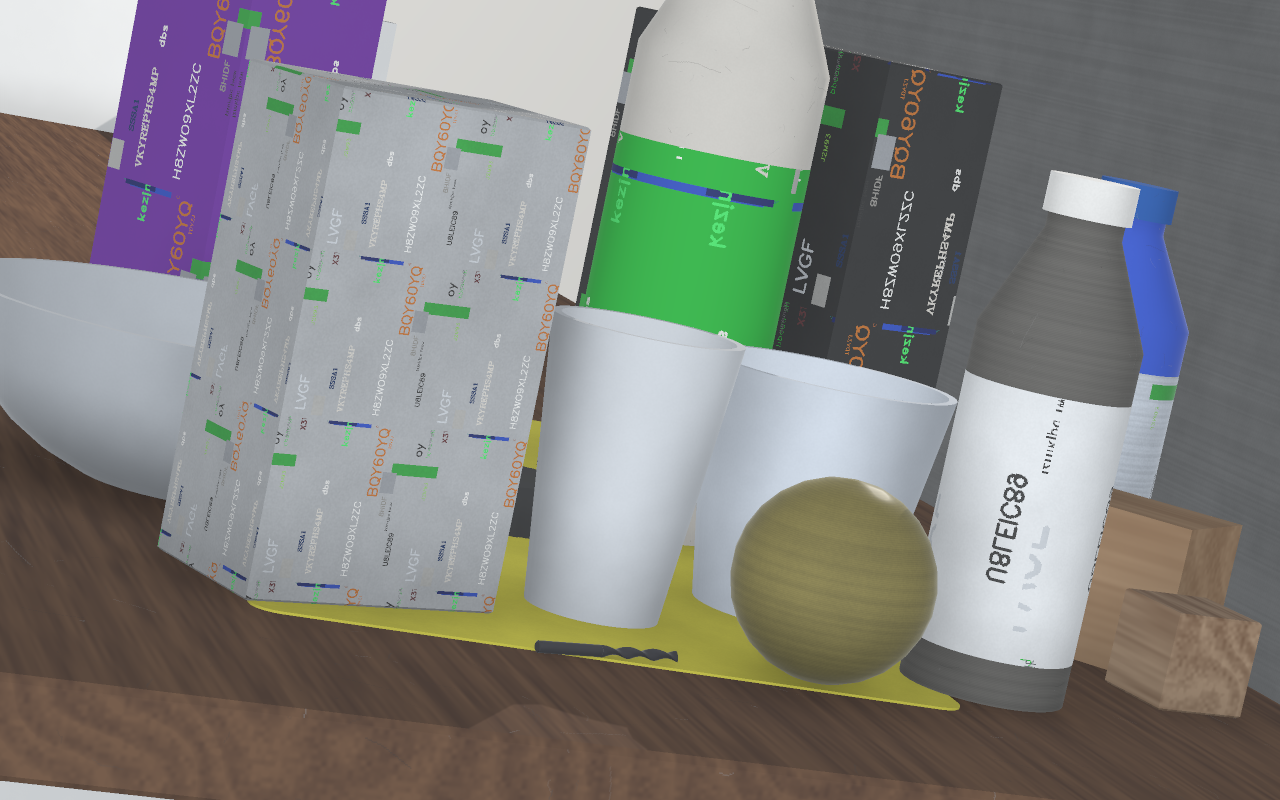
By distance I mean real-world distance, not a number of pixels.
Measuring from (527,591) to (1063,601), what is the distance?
0.582ft

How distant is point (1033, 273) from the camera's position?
1018 millimetres

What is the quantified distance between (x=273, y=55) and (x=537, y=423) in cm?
28.5

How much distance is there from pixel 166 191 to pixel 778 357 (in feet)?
0.86

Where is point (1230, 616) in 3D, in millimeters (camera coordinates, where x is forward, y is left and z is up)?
(1088, -207, -76)

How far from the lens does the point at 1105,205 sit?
101.3 cm

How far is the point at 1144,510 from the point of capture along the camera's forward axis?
1138 mm

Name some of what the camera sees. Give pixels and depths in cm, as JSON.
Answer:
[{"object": "cup", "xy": [621, 460], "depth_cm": 100.8}]

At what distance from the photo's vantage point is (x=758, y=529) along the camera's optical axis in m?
0.99

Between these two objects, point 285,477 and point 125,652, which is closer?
point 125,652

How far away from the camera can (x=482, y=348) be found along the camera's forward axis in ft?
3.21

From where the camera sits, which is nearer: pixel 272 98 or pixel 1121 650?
pixel 272 98

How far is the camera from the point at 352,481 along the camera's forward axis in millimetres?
961

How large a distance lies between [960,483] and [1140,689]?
0.12m

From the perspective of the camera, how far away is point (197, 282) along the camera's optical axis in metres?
1.19

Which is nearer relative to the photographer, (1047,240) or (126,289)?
(1047,240)

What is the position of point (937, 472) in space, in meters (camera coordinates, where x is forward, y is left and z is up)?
(2.168, -0.207, -0.051)

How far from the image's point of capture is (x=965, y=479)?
102.3 centimetres
